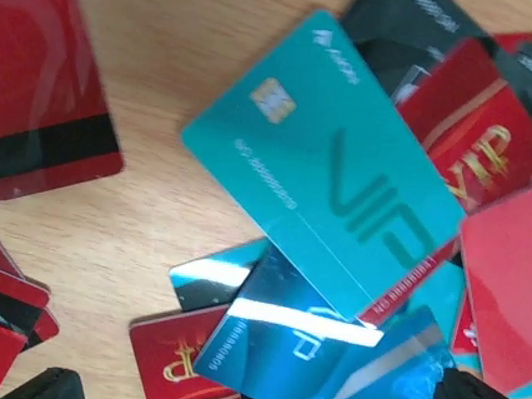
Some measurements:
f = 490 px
When the teal VIP card at <306, 143> is pulled away from the black VIP card at <403, 24>, which side of the teal VIP card at <306, 143> goes last, left or right?
[A] right
[B] left
[A] right

Using column numbers that increase to the right, is the column of the teal VIP card at <306, 143> the smaller number compared with the black VIP card at <403, 24>?
[A] yes
[B] no
[A] yes

